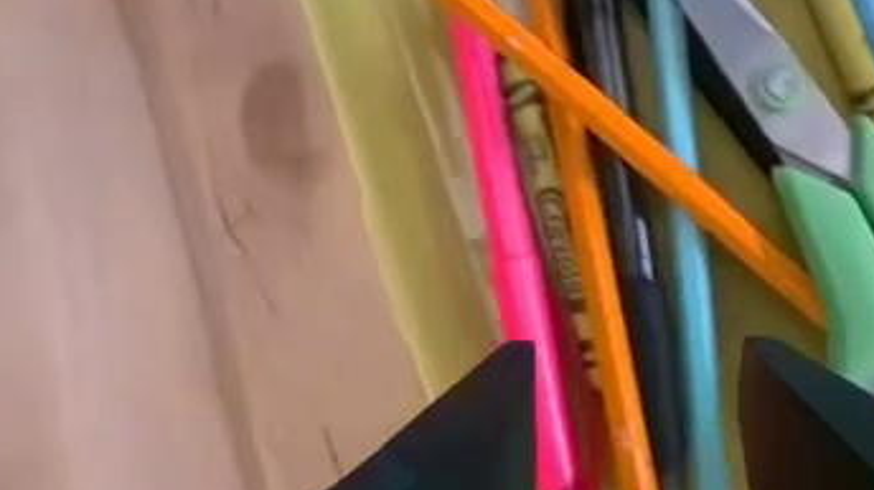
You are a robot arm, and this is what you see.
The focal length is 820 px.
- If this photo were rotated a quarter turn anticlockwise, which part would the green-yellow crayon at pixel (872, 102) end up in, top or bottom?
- Top
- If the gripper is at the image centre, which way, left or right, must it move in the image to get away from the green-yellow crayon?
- Left
